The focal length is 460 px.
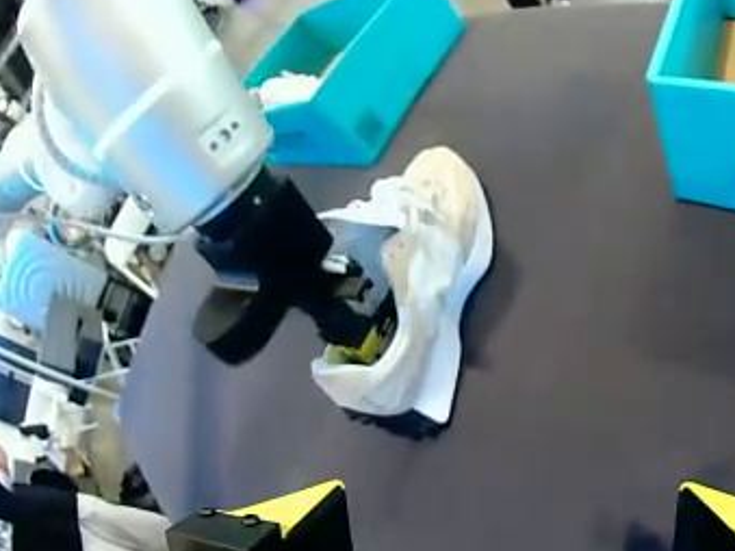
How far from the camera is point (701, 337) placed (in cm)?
26.9

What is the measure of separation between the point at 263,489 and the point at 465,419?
0.297 m

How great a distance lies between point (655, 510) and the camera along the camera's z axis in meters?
0.240

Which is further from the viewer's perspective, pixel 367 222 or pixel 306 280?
pixel 367 222

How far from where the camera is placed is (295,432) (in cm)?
51.3

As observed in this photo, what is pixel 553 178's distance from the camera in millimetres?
424

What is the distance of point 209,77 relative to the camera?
9.24 inches

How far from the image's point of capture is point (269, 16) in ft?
16.815

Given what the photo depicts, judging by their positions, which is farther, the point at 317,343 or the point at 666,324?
the point at 317,343

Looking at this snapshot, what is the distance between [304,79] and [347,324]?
1.644 ft

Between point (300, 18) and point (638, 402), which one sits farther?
point (300, 18)

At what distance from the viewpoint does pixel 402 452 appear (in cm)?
40.6

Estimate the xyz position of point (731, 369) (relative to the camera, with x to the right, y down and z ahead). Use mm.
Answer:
(256, 65, 244)

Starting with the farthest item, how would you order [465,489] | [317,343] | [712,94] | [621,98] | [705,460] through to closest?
[317,343]
[621,98]
[465,489]
[705,460]
[712,94]

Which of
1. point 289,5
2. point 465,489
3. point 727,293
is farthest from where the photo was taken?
point 289,5

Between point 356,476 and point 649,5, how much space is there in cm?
68.3

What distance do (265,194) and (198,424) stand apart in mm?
528

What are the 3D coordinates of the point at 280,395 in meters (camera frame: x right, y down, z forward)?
(-0.115, 0.145, 0.558)

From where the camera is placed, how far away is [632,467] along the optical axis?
26.6 centimetres

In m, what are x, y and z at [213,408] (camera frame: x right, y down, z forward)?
(-0.248, 0.192, 0.660)

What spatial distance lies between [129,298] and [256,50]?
2901mm

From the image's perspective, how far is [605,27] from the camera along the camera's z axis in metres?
0.481

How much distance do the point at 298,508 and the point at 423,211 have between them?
13.20 inches
